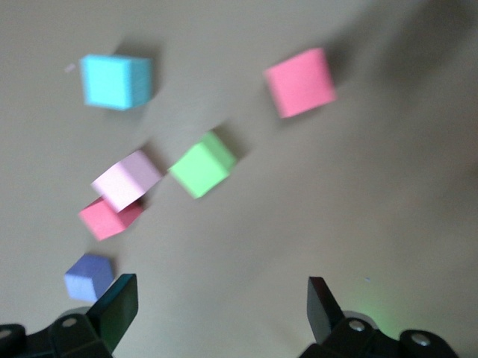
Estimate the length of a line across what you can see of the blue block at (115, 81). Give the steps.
Real size ≈ 9.0 cm
Endpoints: (83, 81), (152, 83)
Size in pixels = √((152 - 83)² + (83 - 81)²) = 69 px
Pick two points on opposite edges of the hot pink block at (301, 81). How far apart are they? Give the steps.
Real size ≈ 6.1 cm
Endpoints: (292, 57), (311, 108)
Size in pixels = √((311 - 292)² + (108 - 57)²) = 54 px
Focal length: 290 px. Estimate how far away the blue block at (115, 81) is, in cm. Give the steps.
Depth = focal length · real size / size in pixels = 290 · 9.0 / 69 = 37.8 cm
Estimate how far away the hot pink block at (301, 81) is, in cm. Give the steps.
Depth = focal length · real size / size in pixels = 290 · 6.1 / 54 = 32.8 cm
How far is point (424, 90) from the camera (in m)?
0.362
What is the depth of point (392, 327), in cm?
52.8
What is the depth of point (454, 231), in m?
0.431
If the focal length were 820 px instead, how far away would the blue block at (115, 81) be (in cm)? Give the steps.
Depth = focal length · real size / size in pixels = 820 · 9.0 / 69 = 107.0 cm
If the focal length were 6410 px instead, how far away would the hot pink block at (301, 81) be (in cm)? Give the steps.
Depth = focal length · real size / size in pixels = 6410 · 6.1 / 54 = 724.1 cm
